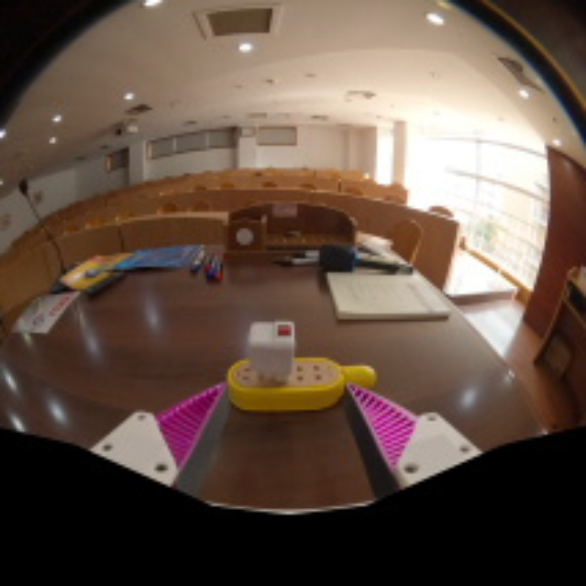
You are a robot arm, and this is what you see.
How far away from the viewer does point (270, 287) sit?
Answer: The depth of point (270, 287) is 0.541 m.
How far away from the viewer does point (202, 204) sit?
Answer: The depth of point (202, 204) is 3.067 m.
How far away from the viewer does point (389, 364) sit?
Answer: The depth of point (389, 364) is 0.333 m.
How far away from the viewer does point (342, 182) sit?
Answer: The depth of point (342, 182) is 3.493 m.
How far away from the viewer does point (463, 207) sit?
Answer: The depth of point (463, 207) is 3.740 m.
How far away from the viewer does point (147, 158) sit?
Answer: The depth of point (147, 158) is 5.719 m.
